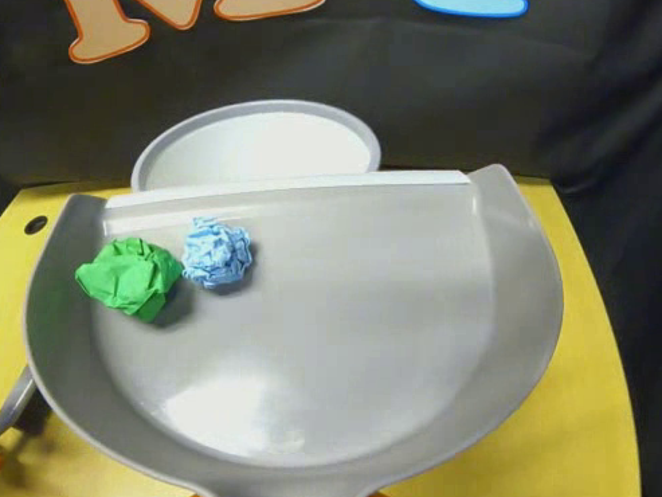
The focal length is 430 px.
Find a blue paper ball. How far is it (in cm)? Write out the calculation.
Location: (218, 253)
Endpoints: (184, 243), (252, 269)
Size in pixels = sqrt((252 - 184)^2 + (269 - 243)^2) = 73 px
True size ≈ 3.1 cm
Distance = focal length * true size / size in pixels = 430 * 3.1 / 73 = 18.3 cm
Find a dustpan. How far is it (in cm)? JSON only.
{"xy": [337, 345], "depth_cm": 15.6}
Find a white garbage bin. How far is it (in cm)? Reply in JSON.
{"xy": [255, 144], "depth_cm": 43.5}
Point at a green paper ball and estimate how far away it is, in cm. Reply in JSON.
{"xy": [132, 276], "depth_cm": 16.3}
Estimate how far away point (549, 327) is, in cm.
12.4
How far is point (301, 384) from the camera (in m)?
0.15
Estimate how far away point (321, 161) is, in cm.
41.6
